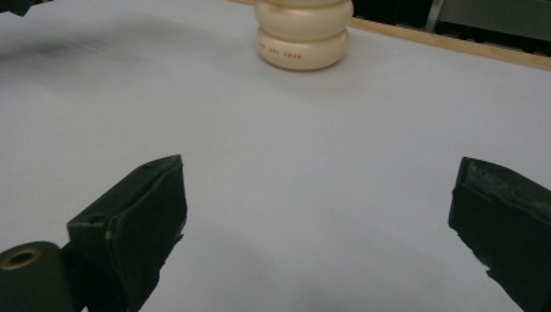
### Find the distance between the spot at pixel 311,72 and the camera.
328 millimetres

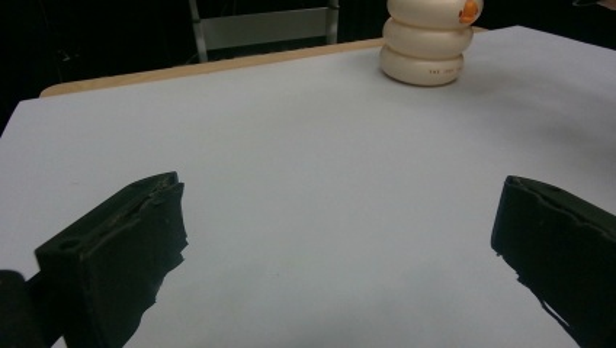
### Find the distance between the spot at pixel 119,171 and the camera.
248 millimetres

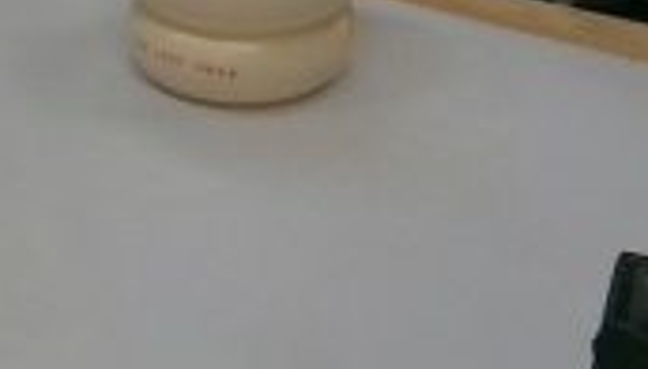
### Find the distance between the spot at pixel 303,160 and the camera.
325 millimetres

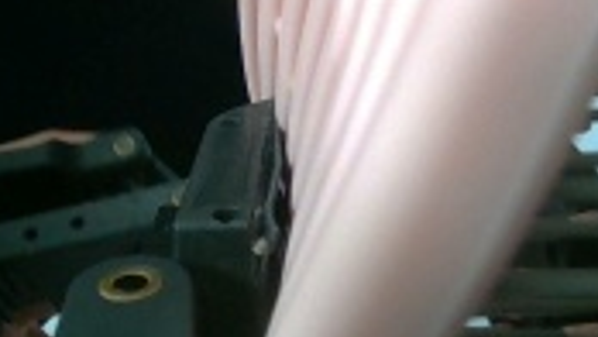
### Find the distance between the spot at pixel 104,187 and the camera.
174 millimetres

